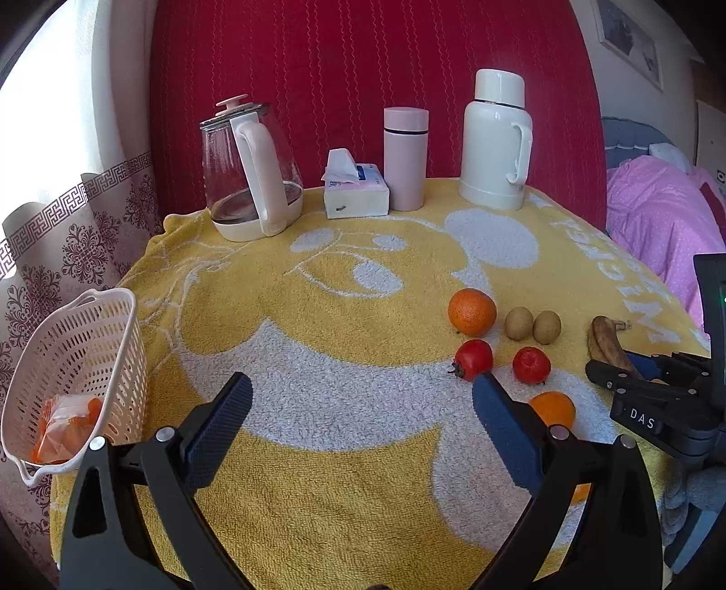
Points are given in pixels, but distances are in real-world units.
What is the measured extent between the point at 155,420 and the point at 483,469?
232mm

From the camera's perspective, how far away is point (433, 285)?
26.6 centimetres

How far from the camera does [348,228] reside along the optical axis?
370 millimetres

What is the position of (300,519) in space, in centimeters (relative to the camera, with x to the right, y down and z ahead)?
(-3.3, 12.3, 11.6)

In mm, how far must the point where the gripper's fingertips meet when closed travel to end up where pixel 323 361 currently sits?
81

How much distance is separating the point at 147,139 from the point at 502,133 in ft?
3.17

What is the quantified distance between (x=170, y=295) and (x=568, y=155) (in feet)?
4.01

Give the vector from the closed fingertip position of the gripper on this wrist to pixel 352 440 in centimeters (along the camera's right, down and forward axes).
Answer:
(-0.4, 5.3, 2.6)

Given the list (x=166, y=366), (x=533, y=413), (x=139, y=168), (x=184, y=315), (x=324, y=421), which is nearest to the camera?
(x=533, y=413)

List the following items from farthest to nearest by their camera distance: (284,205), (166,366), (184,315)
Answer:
1. (284,205)
2. (184,315)
3. (166,366)

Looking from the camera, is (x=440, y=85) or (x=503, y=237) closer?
(x=503, y=237)

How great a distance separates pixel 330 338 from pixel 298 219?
244 millimetres

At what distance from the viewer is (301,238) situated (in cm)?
35.7

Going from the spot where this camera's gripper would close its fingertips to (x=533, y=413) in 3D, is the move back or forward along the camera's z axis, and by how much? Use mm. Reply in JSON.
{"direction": "back", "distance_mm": 56}

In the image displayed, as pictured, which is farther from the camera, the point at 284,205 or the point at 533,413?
the point at 284,205

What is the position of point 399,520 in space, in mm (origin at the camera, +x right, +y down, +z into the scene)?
(21, 120, 114)

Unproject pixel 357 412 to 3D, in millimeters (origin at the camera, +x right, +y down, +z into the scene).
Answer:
(-2, 75, 172)

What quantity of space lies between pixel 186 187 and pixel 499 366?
93.2 cm

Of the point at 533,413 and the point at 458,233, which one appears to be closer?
the point at 533,413

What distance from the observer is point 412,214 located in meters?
0.39

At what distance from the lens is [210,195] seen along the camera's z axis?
13.44 inches

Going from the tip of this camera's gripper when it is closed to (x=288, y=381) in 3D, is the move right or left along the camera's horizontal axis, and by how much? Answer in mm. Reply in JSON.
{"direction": "left", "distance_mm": 51}

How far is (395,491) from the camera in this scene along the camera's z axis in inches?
5.07

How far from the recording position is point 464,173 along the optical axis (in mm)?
431

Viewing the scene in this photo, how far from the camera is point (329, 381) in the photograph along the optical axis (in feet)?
0.63

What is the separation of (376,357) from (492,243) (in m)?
0.22

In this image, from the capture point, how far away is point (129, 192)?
19.83 inches
